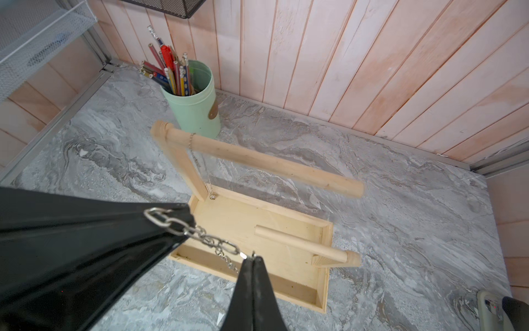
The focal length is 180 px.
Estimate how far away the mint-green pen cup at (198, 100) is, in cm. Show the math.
Physical span ≈ 10.2 cm
Endpoints: (174, 113), (215, 92)
Span in the image = √((215 − 174)² + (113 − 92)²) = 46 px
Distance from the camera = focal length × physical span / span in the image = 180 × 10.2 / 46 = 39.9 cm
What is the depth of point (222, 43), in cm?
47.3
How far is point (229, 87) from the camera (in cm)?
58.0
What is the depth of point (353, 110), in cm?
49.4
